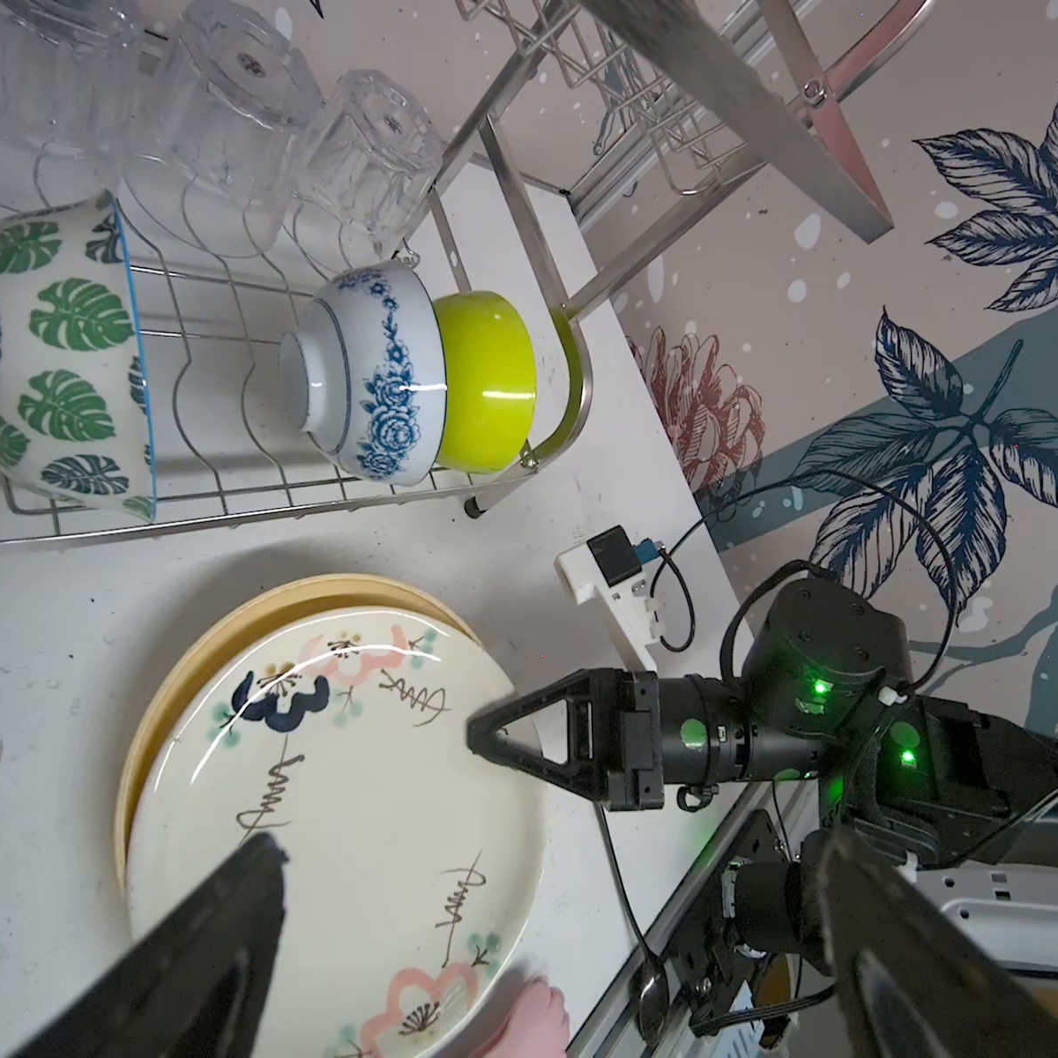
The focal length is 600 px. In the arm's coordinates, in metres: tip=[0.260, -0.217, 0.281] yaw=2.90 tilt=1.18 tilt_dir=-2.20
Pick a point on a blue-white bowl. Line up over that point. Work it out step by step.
Blue-white bowl: at (361, 350)
Going straight down, the gripper lands at: (140, 903)
Error right in the image ~ 0.002 m
Error up in the image ~ 0.211 m
Image right, in the arm's axes = (cos(yaw), sin(yaw)) = (cos(2.90), sin(2.90)) = (-0.971, 0.239)
Image up, in the arm's axes = (-sin(yaw), cos(yaw)) = (-0.239, -0.971)
Move = error right * image right + error up * image up = 0.002 * (-0.971, 0.239) + 0.211 * (-0.239, -0.971) = (-0.052, -0.204) m
Goal = tip + move = (0.260, -0.217) + (-0.052, -0.204) = (0.208, -0.421) m
Distance to move = sqrt((-0.052)**2 + (-0.204)**2) = 0.211 m
Lined up before the move (within 0.02 m)? 0.211 >= 0.02, so no
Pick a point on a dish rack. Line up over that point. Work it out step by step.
Dish rack: at (209, 450)
Going straight down, the gripper lands at: (140, 903)
Error right in the image ~ -0.028 m (measured parallel to the ground, though from here the point appears right of the landing spot)
Error up in the image ~ 0.215 m
Image right, in the arm's axes = (cos(yaw), sin(yaw)) = (cos(2.90), sin(2.90)) = (-0.971, 0.239)
Image up, in the arm's axes = (-sin(yaw), cos(yaw)) = (-0.239, -0.971)
Move = error right * image right + error up * image up = -0.028 * (-0.971, 0.239) + 0.215 * (-0.239, -0.971) = (-0.024, -0.215) m
Goal = tip + move = (0.260, -0.217) + (-0.024, -0.215) = (0.236, -0.432) m
Distance to move = sqrt((-0.024)**2 + (-0.215)**2) = 0.216 m
Lined up before the move (within 0.02 m)? 0.216 >= 0.02, so no
